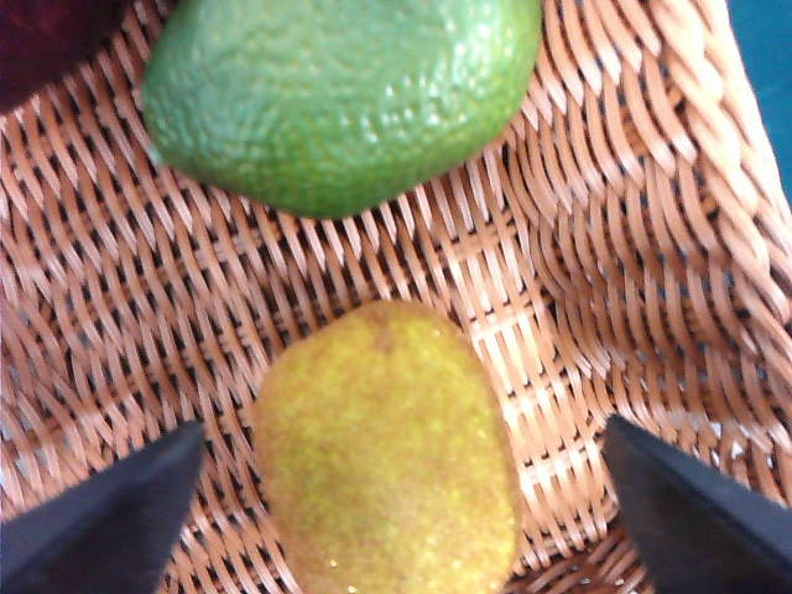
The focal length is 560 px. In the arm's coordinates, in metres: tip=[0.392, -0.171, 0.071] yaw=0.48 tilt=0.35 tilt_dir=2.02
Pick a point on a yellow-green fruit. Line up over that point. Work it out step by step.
Yellow-green fruit: pixel (390, 452)
Spot straight below the gripper: (409, 432)
Gap right in the picture ≈ -0.004 m
Gap up in the picture ≈ -0.001 m
Picture right, in the arm's axes = (cos(yaw), sin(yaw)) = (cos(0.48), sin(0.48)) = (0.887, 0.462)
Picture up, in the arm's axes = (-sin(yaw), cos(yaw)) = (-0.462, 0.887)
Move = gap right * picture right + gap up * picture up = -0.004 * (0.887, 0.462) + (-0.001) * (-0.462, 0.887) = (-0.003, -0.003) m
New position = tip + move = (0.392, -0.171) + (-0.003, -0.003) = (0.389, -0.174) m
Length of the move = sqrt((-0.003)^2 + (-0.003)^2) = 0.004 m
Already lined up (within 0.02 m)? 0.004 < 0.02, so yes
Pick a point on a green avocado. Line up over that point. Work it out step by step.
Green avocado: pixel (340, 93)
Spot straight below the gripper: (409, 432)
Gap right in the picture ≈ -0.011 m
Gap up in the picture ≈ 0.067 m
Picture right, in the arm's axes = (cos(yaw), sin(yaw)) = (cos(0.48), sin(0.48)) = (0.887, 0.462)
Picture up, in the arm's axes = (-sin(yaw), cos(yaw)) = (-0.462, 0.887)
Move = gap right * picture right + gap up * picture up = -0.011 * (0.887, 0.462) + 0.067 * (-0.462, 0.887) = (-0.041, 0.054) m
New position = tip + move = (0.392, -0.171) + (-0.041, 0.054) = (0.351, -0.117) m
Length of the move = sqrt((-0.041)^2 + 0.054^2) = 0.068 m
Already lined up (within 0.02 m)? 0.068 >= 0.02, so no
